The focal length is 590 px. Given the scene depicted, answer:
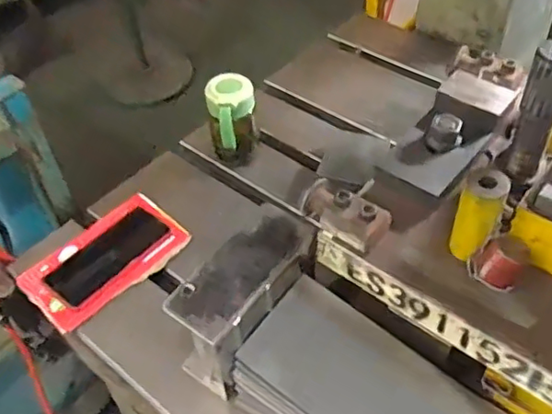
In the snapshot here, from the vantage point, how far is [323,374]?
1.966ft

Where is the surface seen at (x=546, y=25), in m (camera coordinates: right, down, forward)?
(0.558, -0.375, 1.198)

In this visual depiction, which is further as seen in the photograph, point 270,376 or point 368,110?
point 368,110

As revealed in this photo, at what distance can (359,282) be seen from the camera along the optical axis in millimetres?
622

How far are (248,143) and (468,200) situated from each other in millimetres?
435

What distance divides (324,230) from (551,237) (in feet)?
0.731

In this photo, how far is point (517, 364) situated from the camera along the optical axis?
20.84 inches

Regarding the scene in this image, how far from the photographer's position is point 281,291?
639 millimetres

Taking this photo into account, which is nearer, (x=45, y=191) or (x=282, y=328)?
(x=282, y=328)

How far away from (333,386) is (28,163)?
2.354ft

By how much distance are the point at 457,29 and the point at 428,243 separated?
24.71 inches

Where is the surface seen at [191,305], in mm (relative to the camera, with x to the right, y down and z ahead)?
(-82, 97, 580)

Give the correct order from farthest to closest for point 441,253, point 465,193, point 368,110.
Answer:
point 368,110 > point 441,253 > point 465,193

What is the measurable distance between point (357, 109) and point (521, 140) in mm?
467

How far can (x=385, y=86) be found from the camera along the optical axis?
1.075 m

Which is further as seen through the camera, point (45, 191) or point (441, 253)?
point (45, 191)

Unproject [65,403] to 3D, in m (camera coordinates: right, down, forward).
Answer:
(-0.534, 0.499, 1.518)

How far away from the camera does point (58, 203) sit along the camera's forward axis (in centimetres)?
119.1

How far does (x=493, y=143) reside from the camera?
2.238 feet

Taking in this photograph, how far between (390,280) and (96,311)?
1.218ft

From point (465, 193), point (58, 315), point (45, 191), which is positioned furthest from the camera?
point (45, 191)

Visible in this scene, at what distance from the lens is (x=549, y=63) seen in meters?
0.520

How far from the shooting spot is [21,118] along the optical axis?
992 mm
